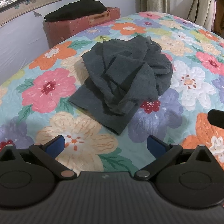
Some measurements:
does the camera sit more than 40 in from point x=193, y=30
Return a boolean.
False

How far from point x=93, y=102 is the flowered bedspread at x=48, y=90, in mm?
140 mm.

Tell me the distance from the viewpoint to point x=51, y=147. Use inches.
4.2 in.

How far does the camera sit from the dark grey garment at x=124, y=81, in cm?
24.6 cm.

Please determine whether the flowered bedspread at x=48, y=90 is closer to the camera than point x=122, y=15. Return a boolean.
True

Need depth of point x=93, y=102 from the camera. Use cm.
26.2 cm.

